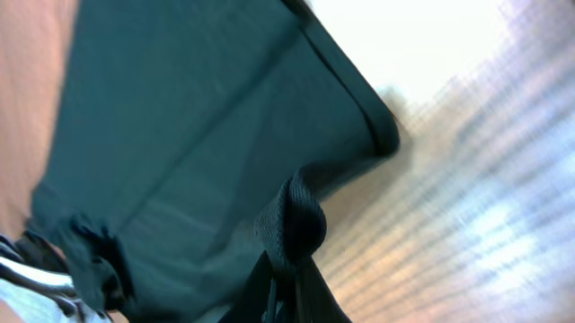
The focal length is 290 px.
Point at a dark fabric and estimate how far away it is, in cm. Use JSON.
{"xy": [218, 97], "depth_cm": 18.8}
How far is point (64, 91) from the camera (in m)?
0.292
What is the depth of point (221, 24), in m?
0.164
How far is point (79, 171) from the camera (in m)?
0.356
